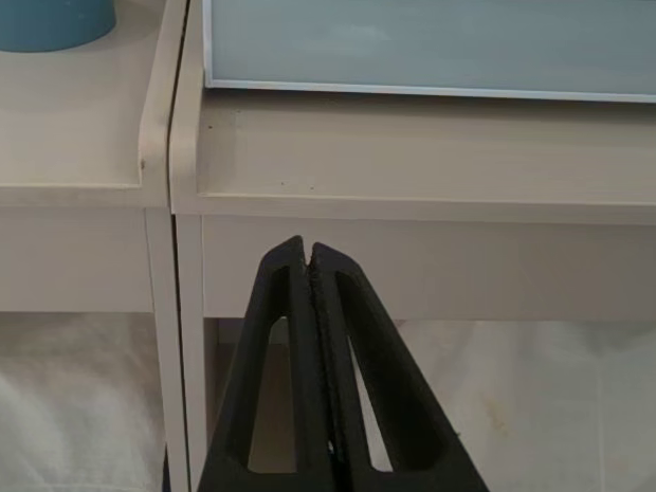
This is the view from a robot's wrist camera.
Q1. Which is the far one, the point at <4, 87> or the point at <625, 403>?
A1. The point at <625, 403>.

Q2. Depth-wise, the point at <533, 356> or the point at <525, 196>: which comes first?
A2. The point at <525, 196>.

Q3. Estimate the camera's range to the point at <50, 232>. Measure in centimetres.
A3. Approx. 39.1 cm.

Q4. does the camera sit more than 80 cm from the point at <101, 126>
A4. No.

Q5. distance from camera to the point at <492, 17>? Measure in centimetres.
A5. Approx. 44.3 cm.

